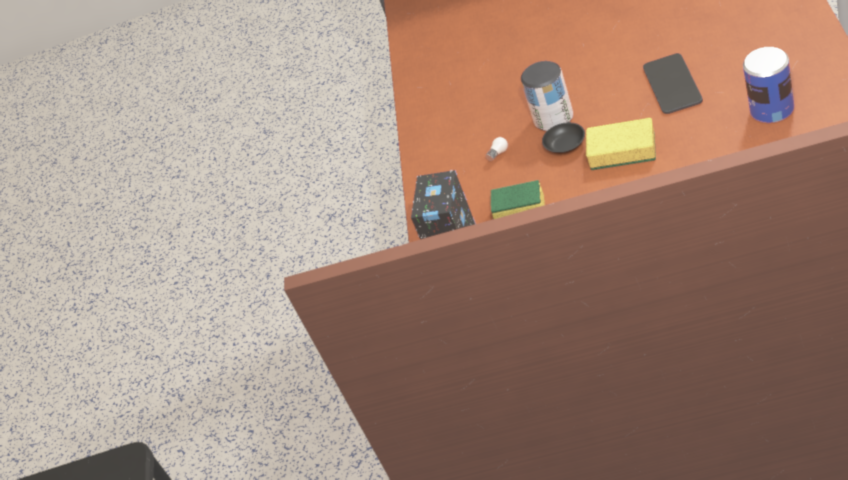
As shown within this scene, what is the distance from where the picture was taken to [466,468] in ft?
5.248

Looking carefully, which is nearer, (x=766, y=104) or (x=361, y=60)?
(x=766, y=104)

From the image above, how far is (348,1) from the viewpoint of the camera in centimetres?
437.0

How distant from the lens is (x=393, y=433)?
5.050 feet

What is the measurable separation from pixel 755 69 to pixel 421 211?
1.989ft

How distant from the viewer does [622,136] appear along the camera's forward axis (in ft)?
7.088

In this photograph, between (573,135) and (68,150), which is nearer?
(573,135)

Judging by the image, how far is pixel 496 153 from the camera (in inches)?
89.07

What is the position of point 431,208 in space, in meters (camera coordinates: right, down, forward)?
(0.012, -0.050, 1.972)

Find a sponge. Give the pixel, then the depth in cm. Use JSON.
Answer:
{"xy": [516, 198], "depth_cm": 212.6}

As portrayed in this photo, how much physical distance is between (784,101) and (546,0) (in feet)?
2.124

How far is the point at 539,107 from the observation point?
2.243 m

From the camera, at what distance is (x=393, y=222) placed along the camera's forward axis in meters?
3.496

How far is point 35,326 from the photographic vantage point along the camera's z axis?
11.956 feet

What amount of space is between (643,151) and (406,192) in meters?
0.437

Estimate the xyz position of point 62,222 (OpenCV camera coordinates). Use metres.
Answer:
(-1.143, -0.055, 3.962)

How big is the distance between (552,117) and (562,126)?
0.96 inches

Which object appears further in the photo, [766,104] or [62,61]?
[62,61]
